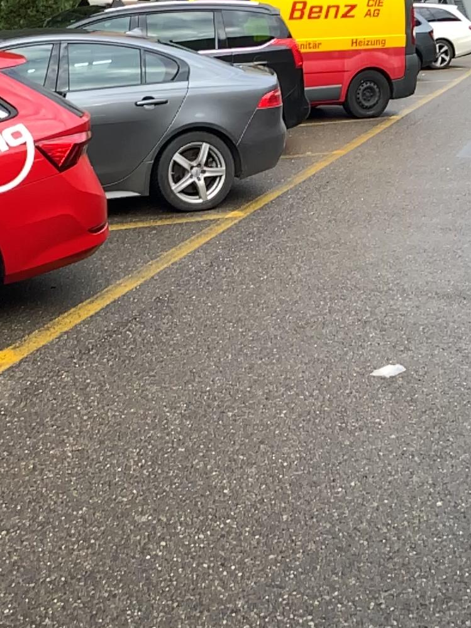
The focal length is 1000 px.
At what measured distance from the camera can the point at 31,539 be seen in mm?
3074

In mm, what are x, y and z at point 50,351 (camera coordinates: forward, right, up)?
(4605, -843, -168)

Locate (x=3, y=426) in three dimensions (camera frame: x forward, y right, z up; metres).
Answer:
(3.84, -0.88, -0.42)

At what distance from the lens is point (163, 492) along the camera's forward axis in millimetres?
3359

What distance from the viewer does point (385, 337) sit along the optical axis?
4723 mm

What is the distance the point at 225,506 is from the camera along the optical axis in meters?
3.27

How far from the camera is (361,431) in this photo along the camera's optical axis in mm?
3802

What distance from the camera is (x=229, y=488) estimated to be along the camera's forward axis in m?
3.39

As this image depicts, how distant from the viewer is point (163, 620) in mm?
2705

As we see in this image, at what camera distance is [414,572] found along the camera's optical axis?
2.90 meters

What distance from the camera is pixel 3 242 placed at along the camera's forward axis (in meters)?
4.85
